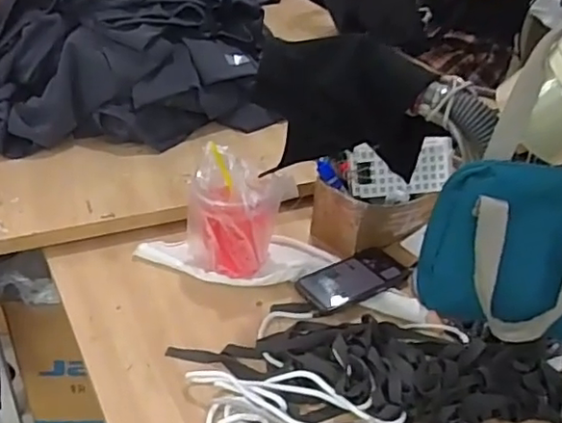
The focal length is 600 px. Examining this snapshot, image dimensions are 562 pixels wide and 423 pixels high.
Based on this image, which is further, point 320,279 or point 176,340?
point 320,279

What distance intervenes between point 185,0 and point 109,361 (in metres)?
0.728

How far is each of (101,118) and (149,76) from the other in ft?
0.389

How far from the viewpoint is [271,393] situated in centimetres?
67.8

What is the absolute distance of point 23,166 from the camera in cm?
104.9

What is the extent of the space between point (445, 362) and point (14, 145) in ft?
2.696

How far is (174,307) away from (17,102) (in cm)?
56.0

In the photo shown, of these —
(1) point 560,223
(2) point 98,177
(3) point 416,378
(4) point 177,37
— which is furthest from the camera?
(4) point 177,37

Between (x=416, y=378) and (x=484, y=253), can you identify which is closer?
(x=484, y=253)

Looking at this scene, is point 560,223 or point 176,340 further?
point 176,340

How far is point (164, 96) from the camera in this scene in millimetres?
1087

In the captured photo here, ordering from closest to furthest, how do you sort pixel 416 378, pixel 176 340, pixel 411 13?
pixel 416 378
pixel 176 340
pixel 411 13

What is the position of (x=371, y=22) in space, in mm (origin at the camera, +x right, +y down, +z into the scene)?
(233, -491, 1582)

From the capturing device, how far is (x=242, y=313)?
79.4cm

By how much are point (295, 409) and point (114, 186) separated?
0.522m

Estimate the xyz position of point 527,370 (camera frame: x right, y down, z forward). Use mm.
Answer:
(278, 180, 704)

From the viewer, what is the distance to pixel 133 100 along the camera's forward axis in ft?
3.532

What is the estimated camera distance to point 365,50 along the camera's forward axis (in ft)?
2.216

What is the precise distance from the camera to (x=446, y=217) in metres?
0.605

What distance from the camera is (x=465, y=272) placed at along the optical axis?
61.1 cm

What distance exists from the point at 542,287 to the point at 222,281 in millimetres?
422

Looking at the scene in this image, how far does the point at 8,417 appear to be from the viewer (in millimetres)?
1399

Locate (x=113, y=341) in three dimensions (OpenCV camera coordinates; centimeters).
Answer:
(-21.6, 16.6, 75.6)
